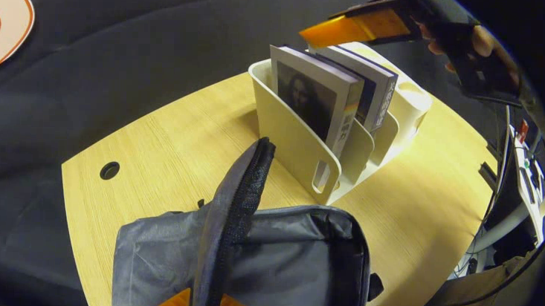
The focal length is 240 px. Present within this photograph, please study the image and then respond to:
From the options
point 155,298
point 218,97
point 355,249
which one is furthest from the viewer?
point 218,97

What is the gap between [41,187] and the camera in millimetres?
442

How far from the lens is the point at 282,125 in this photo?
411mm

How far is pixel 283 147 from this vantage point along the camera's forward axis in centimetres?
45.1

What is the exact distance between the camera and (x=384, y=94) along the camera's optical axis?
34.4 centimetres

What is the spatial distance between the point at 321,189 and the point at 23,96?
0.673m

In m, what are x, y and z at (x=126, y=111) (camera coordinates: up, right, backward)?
(0.145, -0.377, -0.548)

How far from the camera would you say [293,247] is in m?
0.357

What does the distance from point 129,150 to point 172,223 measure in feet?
0.971

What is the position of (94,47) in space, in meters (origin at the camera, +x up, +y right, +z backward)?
(0.297, -0.349, -0.371)

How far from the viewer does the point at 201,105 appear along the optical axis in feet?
2.099

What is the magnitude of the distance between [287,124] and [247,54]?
0.431 metres

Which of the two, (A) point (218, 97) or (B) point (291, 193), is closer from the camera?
(B) point (291, 193)

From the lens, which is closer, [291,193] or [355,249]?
[355,249]

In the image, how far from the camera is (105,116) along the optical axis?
506 millimetres

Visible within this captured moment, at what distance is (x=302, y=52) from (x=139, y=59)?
1.264 ft

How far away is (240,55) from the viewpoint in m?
0.678

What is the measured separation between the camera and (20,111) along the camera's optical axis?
309 millimetres

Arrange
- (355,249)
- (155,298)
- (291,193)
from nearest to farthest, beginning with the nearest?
(155,298) < (355,249) < (291,193)

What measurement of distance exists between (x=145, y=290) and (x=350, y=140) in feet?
1.459

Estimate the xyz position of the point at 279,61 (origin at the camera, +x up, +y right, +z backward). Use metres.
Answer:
(0.174, 0.023, -0.375)

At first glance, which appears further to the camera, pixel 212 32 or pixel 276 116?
pixel 212 32

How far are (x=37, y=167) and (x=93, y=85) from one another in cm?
31.6
